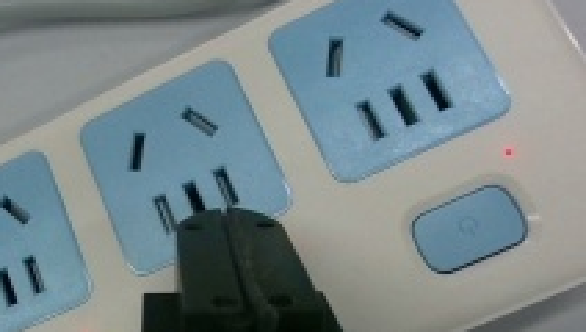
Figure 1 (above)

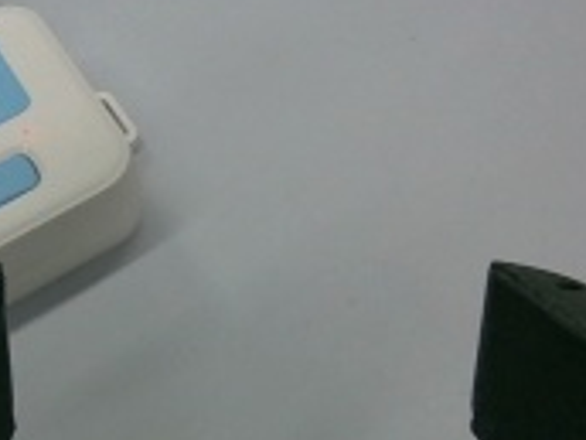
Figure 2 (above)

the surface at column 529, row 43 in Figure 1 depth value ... 11.9 cm
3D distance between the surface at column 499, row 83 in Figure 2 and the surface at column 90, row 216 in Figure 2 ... 12.9 cm
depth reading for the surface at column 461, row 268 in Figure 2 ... 20.0 cm
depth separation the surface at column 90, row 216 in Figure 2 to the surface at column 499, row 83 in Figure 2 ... 5.6 cm
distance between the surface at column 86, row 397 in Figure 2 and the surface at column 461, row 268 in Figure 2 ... 10.2 cm
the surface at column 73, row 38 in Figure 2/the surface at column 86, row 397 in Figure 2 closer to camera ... The surface at column 86, row 397 in Figure 2
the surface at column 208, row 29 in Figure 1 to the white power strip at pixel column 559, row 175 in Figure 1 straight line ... 8.8 cm
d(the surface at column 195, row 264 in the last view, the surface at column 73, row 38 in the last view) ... 9.1 cm
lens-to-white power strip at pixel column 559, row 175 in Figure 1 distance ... 11.3 cm
